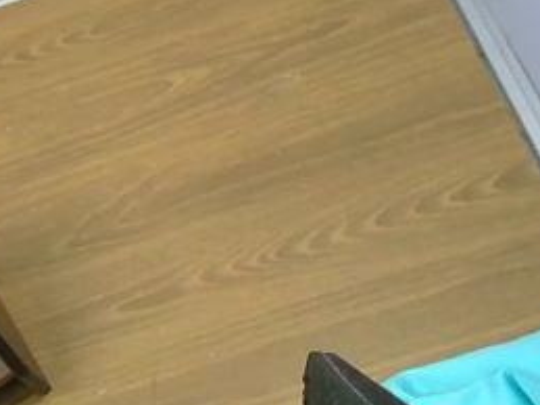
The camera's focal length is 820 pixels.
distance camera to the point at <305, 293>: 20.6 inches.
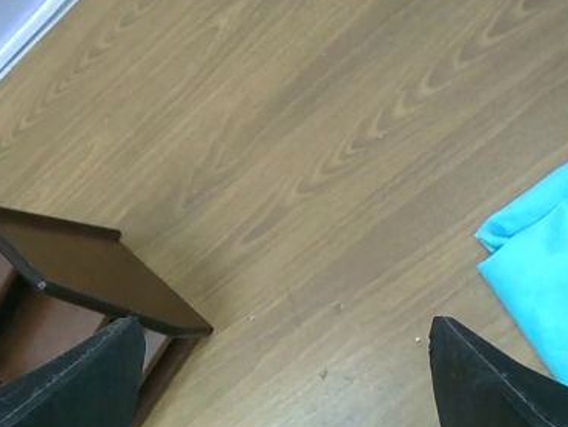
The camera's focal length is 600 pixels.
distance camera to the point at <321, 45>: 18.1 inches.
